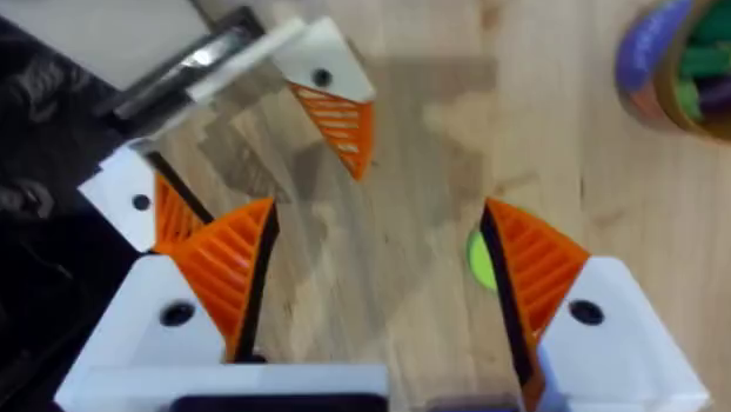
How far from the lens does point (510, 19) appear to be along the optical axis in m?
0.398

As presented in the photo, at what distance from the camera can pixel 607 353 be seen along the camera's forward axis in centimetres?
10.2

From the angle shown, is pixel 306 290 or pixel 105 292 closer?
pixel 306 290

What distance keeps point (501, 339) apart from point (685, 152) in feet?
0.922

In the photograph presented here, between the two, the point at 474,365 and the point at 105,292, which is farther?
the point at 105,292

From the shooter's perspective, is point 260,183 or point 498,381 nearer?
point 260,183

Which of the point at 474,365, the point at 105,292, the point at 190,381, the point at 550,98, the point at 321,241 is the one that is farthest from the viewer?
the point at 105,292

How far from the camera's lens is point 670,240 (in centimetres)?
46.7

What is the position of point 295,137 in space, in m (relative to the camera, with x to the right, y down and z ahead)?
(-0.071, -0.070, 0.435)

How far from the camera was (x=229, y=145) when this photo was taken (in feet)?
1.436

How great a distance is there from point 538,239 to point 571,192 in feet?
1.136

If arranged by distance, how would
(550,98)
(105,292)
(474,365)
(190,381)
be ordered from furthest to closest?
(105,292), (474,365), (550,98), (190,381)

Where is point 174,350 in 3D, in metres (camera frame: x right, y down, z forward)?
(-0.046, 0.034, 0.104)

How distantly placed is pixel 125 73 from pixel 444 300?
39.0 centimetres

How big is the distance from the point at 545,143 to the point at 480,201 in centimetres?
8.8

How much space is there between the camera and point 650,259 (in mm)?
474

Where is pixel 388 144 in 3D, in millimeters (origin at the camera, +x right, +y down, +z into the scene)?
(23, -63, 436)

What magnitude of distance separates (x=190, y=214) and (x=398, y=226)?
0.242 meters

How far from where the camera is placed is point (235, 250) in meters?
0.142

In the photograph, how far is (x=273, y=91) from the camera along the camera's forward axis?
42.0cm

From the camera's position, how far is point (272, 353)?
51.8 cm

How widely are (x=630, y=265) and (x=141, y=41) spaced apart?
0.507 m

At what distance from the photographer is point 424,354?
1.690 ft
